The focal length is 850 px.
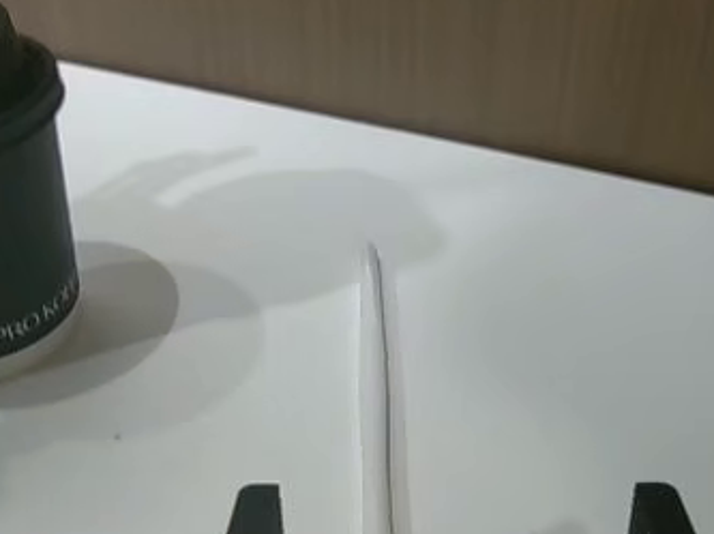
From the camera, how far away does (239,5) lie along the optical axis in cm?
43.7

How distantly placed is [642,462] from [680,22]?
0.189m

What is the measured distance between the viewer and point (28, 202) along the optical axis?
26.1cm

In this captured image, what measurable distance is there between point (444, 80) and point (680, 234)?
0.134m

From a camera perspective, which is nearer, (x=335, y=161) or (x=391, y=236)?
(x=391, y=236)

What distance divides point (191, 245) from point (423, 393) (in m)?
0.127

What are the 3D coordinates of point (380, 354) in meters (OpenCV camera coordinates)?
(0.009, 0.031, 0.299)

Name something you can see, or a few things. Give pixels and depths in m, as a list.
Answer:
- straw (380,414): 0.275 m

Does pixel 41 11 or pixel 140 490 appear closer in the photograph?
pixel 140 490

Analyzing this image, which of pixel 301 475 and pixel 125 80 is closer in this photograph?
pixel 301 475

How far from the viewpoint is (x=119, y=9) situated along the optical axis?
0.472 m

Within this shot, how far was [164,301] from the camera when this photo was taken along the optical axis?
32.5 centimetres

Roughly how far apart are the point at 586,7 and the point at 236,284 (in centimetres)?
18.7

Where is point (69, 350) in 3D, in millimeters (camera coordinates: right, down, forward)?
(-102, 30, 304)

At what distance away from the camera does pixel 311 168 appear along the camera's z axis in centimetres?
40.8

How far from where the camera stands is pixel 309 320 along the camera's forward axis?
315 mm

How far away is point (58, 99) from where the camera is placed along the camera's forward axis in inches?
10.19

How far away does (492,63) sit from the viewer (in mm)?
395
